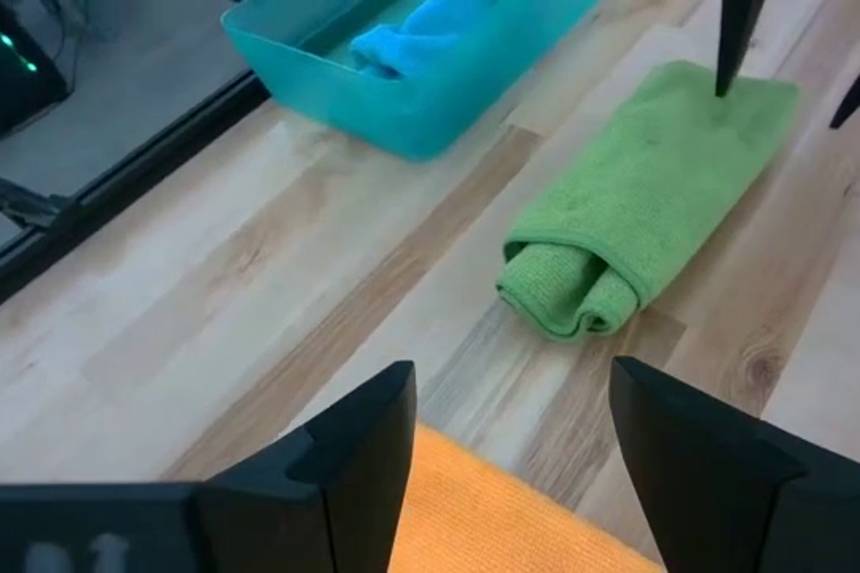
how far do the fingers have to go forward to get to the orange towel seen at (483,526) Roughly 6.2 cm.
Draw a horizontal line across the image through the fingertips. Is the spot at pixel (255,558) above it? No.
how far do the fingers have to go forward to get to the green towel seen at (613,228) Roughly 13.6 cm.
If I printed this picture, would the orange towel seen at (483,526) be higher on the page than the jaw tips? No.
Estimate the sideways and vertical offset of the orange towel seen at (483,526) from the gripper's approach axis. Left: 0.2 cm; down: 10.0 cm.
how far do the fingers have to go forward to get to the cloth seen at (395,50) Roughly 24.9 cm.
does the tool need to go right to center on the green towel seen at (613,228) Yes.
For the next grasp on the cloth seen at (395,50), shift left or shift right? left
